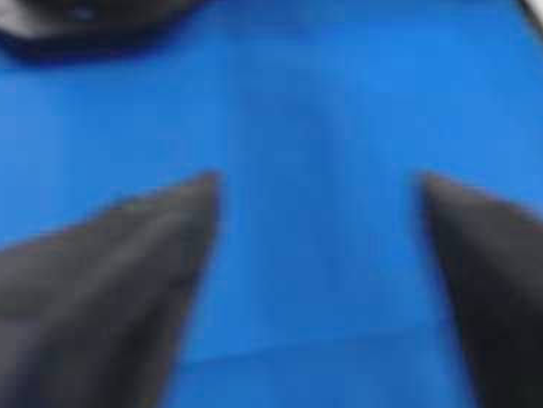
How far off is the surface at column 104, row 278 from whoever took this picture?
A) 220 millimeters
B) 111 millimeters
B
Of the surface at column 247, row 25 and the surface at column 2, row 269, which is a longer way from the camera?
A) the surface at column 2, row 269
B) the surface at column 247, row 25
B
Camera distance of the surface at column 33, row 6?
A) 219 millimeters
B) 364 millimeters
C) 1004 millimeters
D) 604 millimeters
D
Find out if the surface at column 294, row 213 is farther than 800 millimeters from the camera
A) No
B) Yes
A
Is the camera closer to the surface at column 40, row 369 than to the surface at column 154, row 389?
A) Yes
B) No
A
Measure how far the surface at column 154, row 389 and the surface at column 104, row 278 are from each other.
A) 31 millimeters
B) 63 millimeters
A
